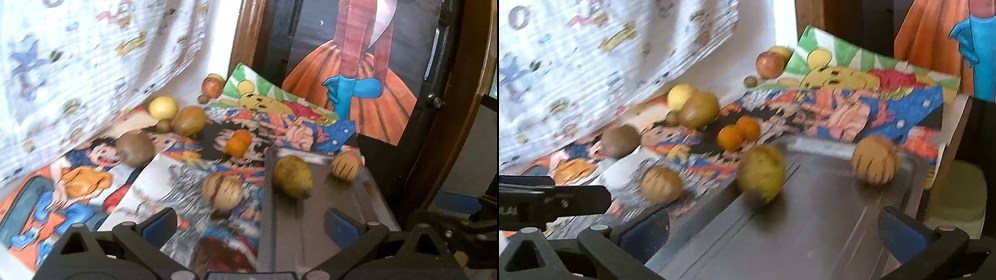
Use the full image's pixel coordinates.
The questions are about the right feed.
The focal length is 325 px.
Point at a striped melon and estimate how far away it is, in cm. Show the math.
Pixel: (874, 165)
Edge pixels: (873, 185), (875, 136)
Size in the image = √((875 - 873)² + (185 - 136)²) = 49 px
Actual size ≈ 5.2 cm
Distance from the camera = focal length × actual size / size in the image = 325 × 5.2 / 49 = 34.5 cm
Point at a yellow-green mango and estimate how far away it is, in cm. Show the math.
Pixel: (761, 174)
Edge pixels: (747, 194), (778, 148)
Size in the image = √((778 - 747)² + (194 - 148)²) = 55 px
Actual size ≈ 5.7 cm
Distance from the camera = focal length × actual size / size in the image = 325 × 5.7 / 55 = 33.7 cm
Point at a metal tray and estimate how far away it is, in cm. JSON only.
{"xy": [813, 244], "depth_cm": 27.5}
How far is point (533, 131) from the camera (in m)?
0.384
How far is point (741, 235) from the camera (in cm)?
29.5
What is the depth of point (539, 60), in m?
0.371
